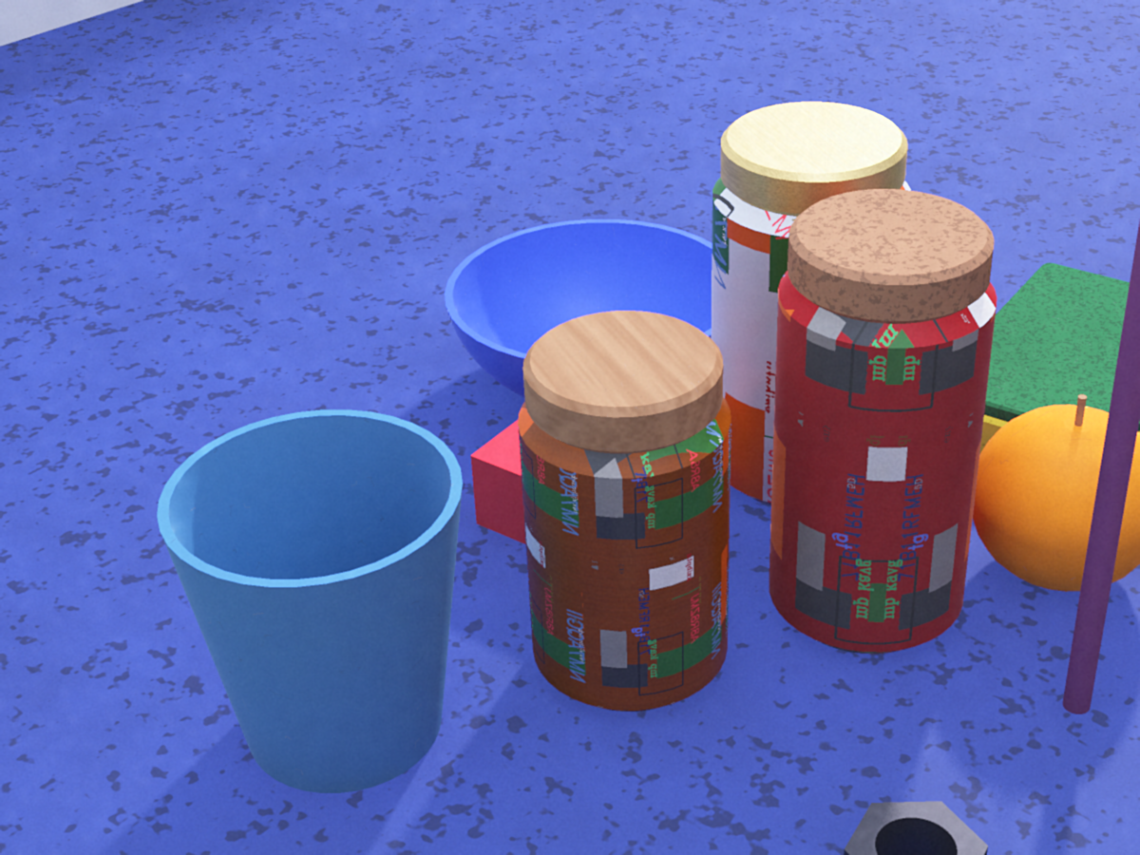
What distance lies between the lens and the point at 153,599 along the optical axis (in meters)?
0.57

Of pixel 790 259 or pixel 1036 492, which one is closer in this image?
pixel 790 259

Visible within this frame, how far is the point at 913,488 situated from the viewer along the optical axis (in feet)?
1.61

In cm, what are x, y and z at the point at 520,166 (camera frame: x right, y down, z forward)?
(-2.4, -12.7, 84.1)

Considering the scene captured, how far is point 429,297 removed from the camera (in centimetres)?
73.4

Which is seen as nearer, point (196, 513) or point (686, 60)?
point (196, 513)

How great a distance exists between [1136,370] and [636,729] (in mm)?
176

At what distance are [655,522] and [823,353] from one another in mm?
66

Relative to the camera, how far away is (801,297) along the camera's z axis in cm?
48.3

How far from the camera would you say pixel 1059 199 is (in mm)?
789

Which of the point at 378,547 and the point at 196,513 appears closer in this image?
the point at 196,513

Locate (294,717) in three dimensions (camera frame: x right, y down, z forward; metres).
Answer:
(-0.075, 0.079, 0.471)

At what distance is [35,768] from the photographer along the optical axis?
0.51 metres

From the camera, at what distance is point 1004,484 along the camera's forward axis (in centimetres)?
53.3

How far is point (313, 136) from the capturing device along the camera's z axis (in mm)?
881

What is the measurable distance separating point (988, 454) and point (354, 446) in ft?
0.66

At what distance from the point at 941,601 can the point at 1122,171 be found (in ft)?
1.20
